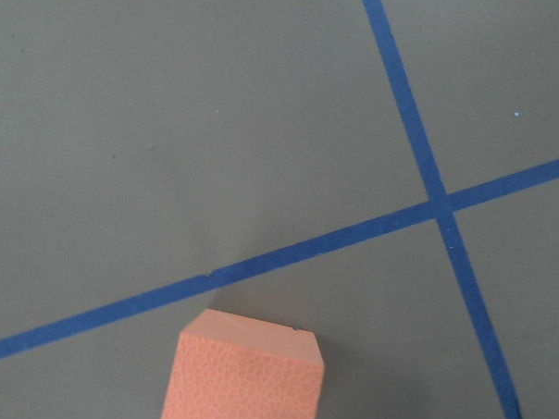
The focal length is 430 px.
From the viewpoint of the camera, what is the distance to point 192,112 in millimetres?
241

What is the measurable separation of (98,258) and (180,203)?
55mm

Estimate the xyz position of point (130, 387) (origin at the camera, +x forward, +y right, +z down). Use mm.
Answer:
(236, -82, 98)

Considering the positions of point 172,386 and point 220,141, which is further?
point 220,141

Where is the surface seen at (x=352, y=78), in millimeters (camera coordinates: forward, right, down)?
(240, 40, -73)

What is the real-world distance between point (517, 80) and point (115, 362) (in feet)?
0.890

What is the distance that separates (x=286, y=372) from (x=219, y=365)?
0.027 m

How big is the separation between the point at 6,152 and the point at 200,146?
0.111m

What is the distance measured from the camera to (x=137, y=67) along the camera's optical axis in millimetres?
243

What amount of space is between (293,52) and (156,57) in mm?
77

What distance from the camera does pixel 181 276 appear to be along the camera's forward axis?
23.7 centimetres

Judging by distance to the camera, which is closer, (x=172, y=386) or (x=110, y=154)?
(x=172, y=386)

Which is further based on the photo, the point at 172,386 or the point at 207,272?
the point at 207,272

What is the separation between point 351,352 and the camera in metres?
0.234

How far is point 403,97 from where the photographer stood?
9.37 inches

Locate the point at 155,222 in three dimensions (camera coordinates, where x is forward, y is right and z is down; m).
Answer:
(0.239, -0.069, 0.007)

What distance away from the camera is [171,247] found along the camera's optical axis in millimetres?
238

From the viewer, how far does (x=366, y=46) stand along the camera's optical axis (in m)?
0.240

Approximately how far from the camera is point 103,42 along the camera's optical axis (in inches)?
9.60

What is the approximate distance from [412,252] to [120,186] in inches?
6.51

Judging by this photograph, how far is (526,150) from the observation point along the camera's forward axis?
23.6cm
